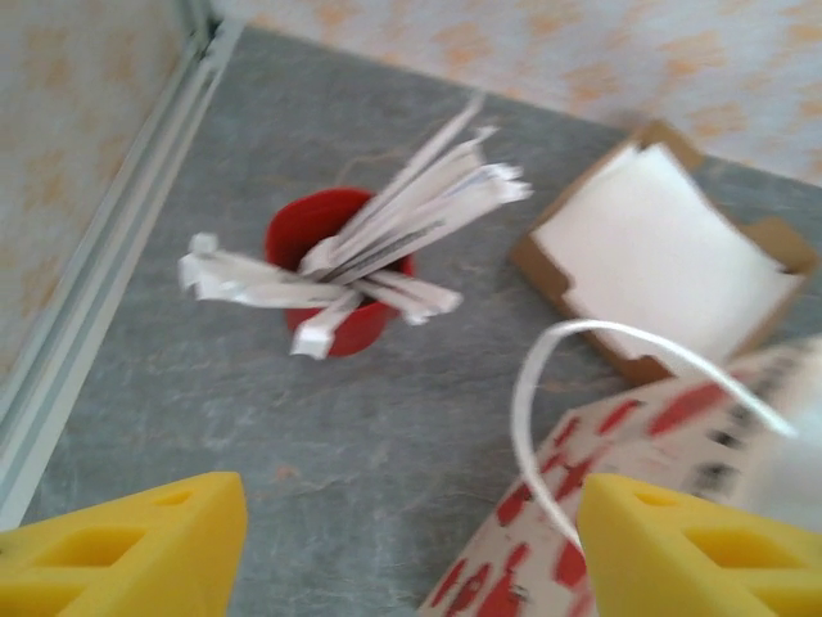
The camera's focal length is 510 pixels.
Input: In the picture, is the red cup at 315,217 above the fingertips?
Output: Yes.
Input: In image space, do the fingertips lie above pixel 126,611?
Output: Yes.
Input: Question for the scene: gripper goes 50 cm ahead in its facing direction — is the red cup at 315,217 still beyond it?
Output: No.
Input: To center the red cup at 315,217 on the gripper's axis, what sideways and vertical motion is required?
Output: 7.2 cm left, 2.9 cm down.
